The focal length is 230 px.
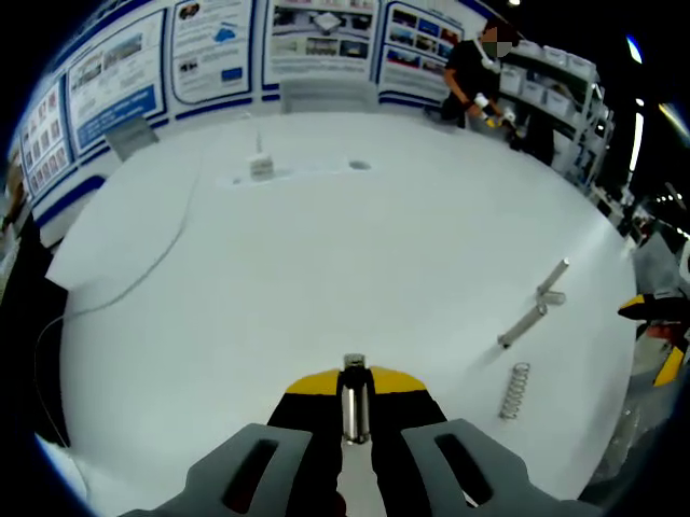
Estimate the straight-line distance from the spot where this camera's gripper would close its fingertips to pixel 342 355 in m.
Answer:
0.044

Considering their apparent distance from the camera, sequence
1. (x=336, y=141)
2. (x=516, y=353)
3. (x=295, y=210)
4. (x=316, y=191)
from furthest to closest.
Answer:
1. (x=336, y=141)
2. (x=316, y=191)
3. (x=295, y=210)
4. (x=516, y=353)

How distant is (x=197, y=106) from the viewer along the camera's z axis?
4.043ft

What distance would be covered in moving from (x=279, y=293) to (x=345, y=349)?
0.074m

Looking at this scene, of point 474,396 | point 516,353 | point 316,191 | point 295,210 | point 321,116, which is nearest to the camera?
point 474,396

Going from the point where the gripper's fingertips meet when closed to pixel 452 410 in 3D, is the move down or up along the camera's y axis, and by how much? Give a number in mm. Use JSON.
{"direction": "down", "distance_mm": 50}

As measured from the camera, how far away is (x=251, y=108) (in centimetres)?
147.1

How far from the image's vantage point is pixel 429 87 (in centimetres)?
177.6

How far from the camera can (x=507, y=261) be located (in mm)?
250

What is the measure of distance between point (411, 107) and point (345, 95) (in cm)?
162.5

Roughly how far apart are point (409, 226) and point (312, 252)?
125 millimetres

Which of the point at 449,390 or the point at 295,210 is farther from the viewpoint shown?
the point at 295,210

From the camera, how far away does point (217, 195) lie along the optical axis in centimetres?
28.8

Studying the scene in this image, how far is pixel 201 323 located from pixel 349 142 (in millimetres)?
482

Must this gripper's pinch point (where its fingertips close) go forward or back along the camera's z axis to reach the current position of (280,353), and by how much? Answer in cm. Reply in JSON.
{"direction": "forward", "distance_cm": 3.7}

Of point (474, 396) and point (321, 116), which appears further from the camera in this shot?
point (321, 116)

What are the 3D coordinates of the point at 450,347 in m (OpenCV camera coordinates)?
(0.084, 0.069, 0.167)

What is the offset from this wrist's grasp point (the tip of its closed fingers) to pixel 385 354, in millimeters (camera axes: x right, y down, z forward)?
(24, 10, 45)

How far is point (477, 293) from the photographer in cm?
20.9

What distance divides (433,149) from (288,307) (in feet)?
1.915

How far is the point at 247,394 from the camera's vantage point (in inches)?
5.03

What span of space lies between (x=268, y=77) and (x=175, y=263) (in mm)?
1937

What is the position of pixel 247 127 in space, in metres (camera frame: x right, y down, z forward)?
(-0.315, -0.424, 0.571)

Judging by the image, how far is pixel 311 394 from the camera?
7.9 cm

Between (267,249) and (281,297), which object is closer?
(281,297)

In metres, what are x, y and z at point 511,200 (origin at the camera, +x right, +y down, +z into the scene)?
(0.356, -0.137, 0.394)

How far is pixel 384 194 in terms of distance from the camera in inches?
12.58
